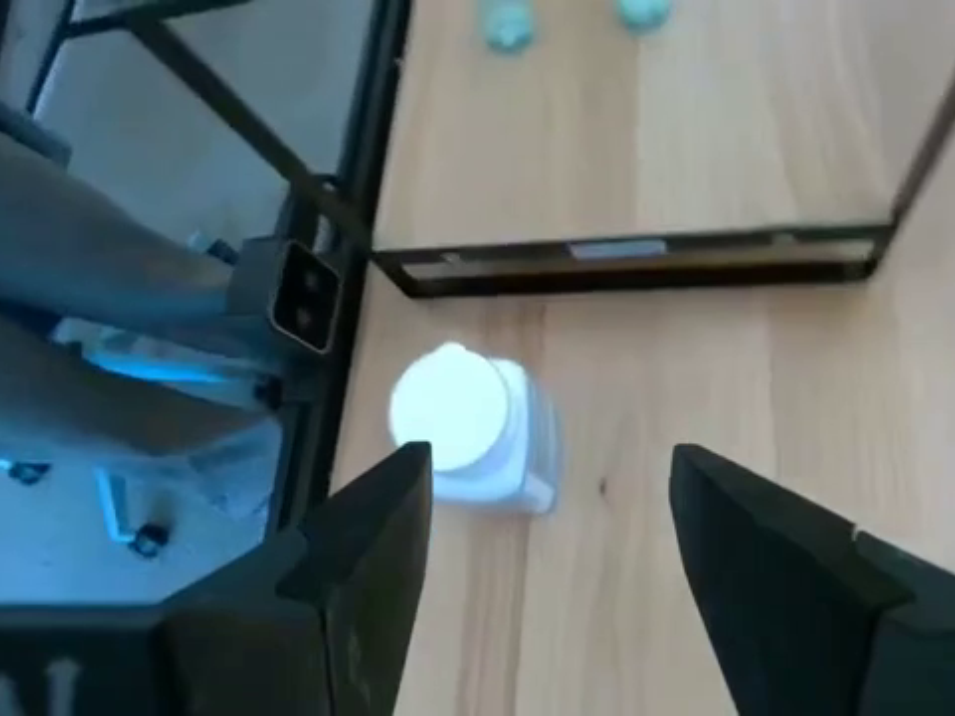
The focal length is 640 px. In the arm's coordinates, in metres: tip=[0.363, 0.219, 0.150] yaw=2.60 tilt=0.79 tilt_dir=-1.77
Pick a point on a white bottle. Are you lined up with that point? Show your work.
White bottle: pixel (468, 400)
Where the gripper would land if it went straight down: (653, 541)
Offset right in the image ≈ -0.045 m
Offset up in the image ≈ 0.036 m
Image right, in the arm's axes = (cos(yaw), sin(yaw)) = (cos(2.60), sin(2.60)) = (-0.857, 0.516)
Image up, in the arm's axes = (-sin(yaw), cos(yaw)) = (-0.516, -0.857)
Move = offset right × image right + offset up × image up = -0.045 × (-0.857, 0.516) + 0.036 × (-0.516, -0.857) = (0.020, -0.054) m
Goal = tip + move = (0.363, 0.219) + (0.020, -0.054) = (0.383, 0.165) m
Length of the move = √(0.020² + (-0.054)²) = 0.058 m
Lined up (within 0.02 m)? 0.058 ≥ 0.02, so no
